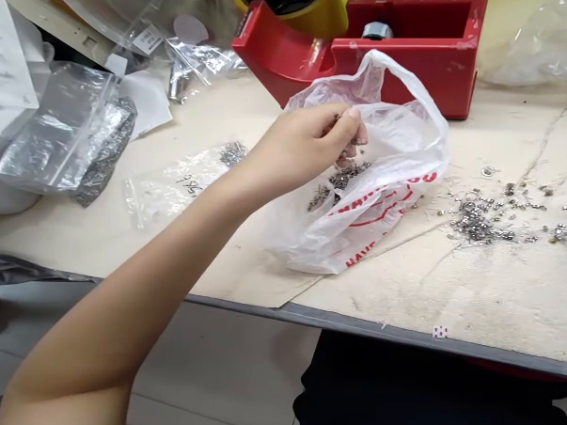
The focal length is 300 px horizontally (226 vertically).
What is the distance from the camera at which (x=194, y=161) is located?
0.39 m

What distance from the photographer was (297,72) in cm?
29.4

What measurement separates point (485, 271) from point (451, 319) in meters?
0.06

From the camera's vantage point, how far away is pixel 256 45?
277 mm

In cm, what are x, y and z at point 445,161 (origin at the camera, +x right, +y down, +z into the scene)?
(12.2, -5.4, 20.7)

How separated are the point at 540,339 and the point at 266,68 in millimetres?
381

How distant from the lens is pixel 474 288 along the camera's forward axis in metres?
0.21

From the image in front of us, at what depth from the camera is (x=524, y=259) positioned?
200mm

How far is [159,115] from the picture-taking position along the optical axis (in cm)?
42.6

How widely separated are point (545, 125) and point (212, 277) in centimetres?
38.5

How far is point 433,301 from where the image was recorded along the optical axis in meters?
0.23

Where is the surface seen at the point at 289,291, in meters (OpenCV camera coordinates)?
(0.007, 0.099, 0.290)

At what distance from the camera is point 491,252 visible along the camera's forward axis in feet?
0.70

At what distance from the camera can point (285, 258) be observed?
26.1 cm

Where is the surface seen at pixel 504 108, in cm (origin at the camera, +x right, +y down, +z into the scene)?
(21.3, -14.0, 24.7)
